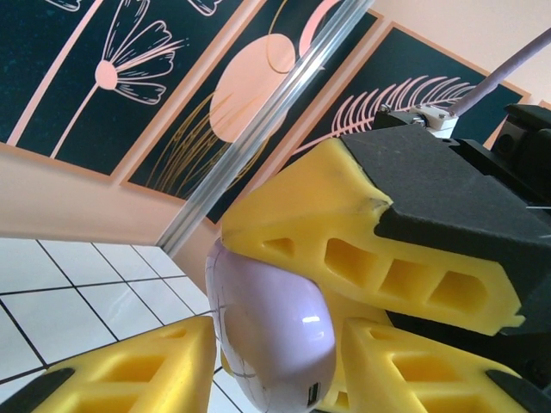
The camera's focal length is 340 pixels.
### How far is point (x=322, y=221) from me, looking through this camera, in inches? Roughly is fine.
3

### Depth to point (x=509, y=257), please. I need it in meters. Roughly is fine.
0.06

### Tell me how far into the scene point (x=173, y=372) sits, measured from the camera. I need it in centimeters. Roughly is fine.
6

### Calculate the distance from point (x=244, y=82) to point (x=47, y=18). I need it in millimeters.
377

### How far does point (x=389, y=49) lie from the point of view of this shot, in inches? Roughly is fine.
30

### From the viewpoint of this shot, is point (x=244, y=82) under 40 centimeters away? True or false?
false

